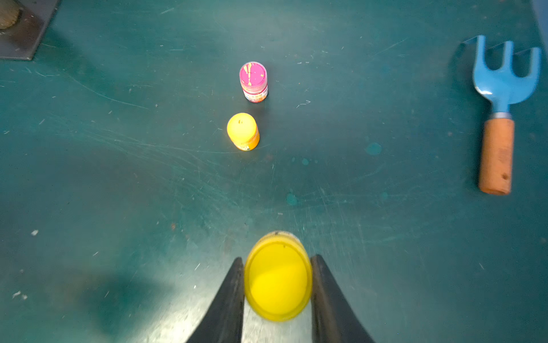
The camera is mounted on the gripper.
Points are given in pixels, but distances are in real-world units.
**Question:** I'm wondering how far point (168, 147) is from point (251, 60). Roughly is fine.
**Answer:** 164 millimeters

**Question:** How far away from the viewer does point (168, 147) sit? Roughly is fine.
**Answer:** 252 millimeters

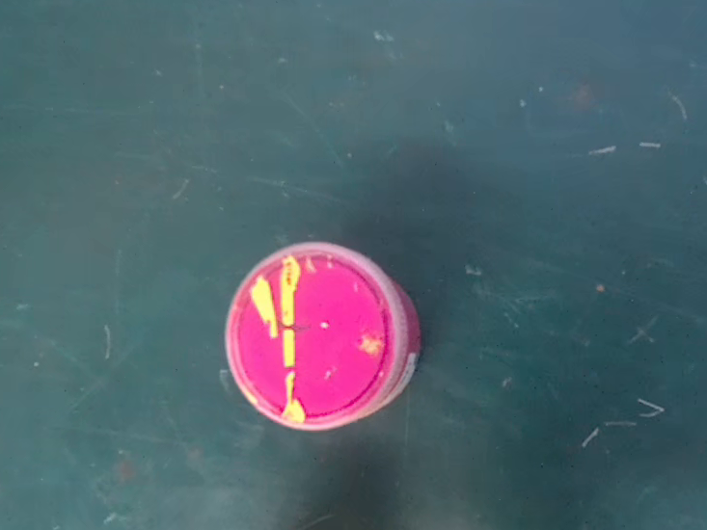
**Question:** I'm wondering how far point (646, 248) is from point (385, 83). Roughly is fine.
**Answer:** 75 millimeters

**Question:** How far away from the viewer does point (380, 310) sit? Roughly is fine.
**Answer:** 124 millimeters

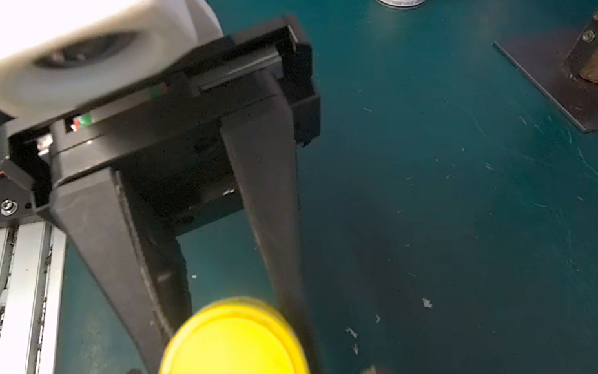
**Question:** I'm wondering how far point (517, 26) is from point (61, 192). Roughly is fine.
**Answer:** 597 millimeters

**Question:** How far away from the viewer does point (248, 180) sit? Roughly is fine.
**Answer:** 129 millimeters

